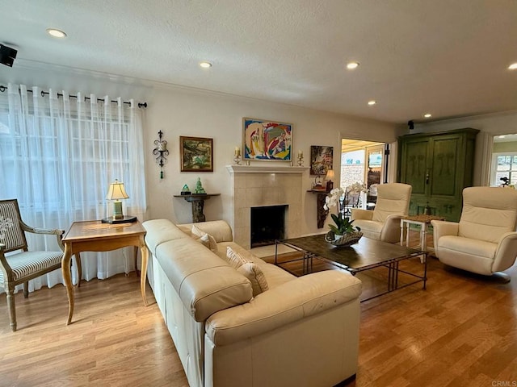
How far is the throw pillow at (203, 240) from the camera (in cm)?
219.9
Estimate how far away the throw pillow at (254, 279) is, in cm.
142.5
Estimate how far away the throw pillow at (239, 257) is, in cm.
173.4
